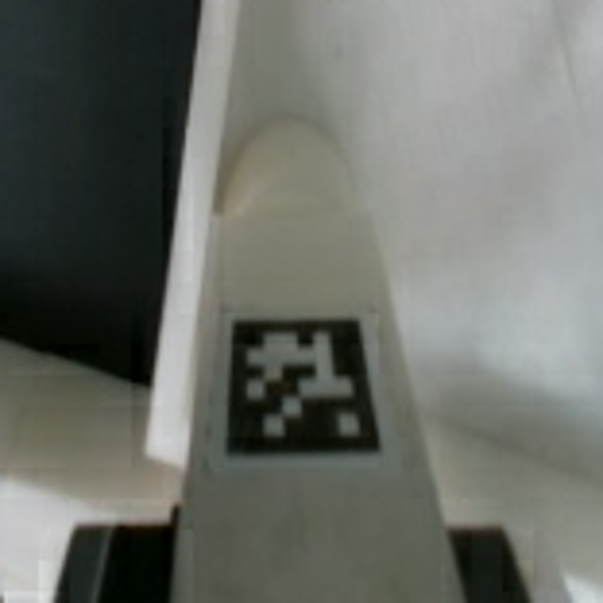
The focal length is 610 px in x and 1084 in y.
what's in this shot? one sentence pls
A close-up of a pale tapered piece with a rounded tip and a black-and-white square marker on it, in front of white and black surfaces.
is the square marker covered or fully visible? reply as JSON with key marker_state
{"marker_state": "fully visible"}
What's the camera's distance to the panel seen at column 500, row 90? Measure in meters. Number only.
0.141
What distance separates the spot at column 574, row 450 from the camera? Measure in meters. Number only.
0.168
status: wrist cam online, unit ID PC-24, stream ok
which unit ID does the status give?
PC-24
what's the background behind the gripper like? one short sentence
It's a pale, off-white background with a large black area on the left.
